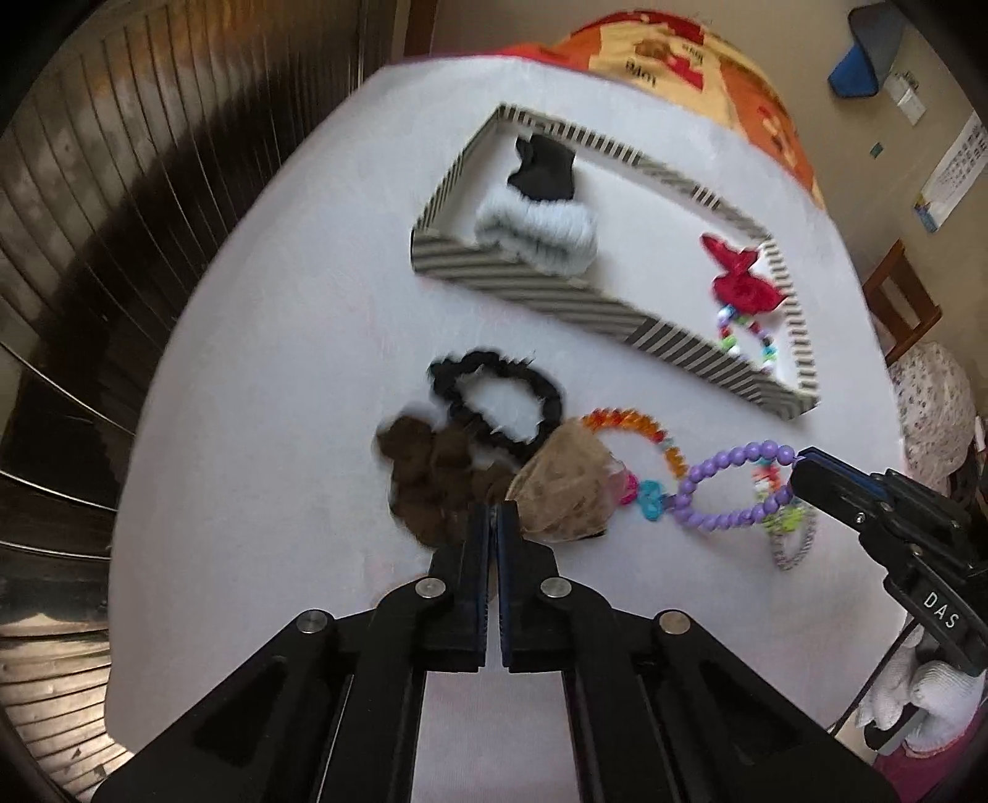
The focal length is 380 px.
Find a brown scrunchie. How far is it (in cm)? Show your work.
Pixel: (437, 483)
Edges: (392, 512), (468, 438)
Size in pixels = sqrt((468 - 392)^2 + (512 - 438)^2) = 106 px
Real size ≈ 5.1 cm
Depth = focal length * real size / size in pixels = 380 * 5.1 / 106 = 18.3 cm
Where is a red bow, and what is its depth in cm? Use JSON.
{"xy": [749, 294], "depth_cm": 27.3}
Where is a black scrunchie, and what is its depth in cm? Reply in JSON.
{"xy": [447, 372], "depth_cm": 19.6}
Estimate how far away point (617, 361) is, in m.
0.235
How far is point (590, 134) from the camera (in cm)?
29.2
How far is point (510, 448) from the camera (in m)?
0.193
